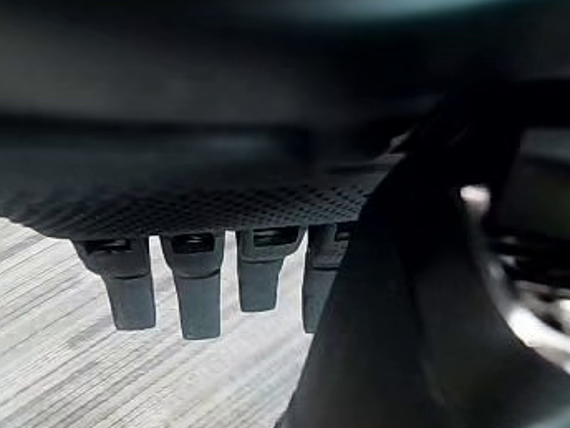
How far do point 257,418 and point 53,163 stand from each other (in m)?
0.543

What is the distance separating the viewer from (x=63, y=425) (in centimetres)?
50.0

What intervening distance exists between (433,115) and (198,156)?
30mm

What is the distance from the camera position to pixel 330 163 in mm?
72

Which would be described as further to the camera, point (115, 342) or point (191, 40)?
point (115, 342)

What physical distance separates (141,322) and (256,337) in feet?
1.419

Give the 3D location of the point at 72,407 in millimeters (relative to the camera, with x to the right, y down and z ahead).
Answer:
(-234, 211, 509)

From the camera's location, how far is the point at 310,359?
83 mm

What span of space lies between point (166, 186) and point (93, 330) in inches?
21.02

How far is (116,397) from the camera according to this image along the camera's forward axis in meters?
0.523

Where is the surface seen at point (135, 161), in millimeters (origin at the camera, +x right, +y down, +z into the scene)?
(-20, -7, 66)

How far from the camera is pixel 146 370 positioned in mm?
540

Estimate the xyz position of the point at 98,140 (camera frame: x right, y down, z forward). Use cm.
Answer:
(-2.4, -0.9, 6.3)

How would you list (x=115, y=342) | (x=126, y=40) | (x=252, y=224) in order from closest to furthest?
(x=126, y=40)
(x=252, y=224)
(x=115, y=342)

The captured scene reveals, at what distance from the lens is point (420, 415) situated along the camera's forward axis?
0.206 ft

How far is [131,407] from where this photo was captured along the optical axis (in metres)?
0.522

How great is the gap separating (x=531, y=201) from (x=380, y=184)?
0.061ft

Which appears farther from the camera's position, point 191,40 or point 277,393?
point 277,393

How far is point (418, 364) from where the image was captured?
6.3 centimetres

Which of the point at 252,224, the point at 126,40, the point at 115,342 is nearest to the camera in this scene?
the point at 126,40

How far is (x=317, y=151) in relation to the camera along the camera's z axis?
0.069 meters

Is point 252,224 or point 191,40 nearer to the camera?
point 191,40
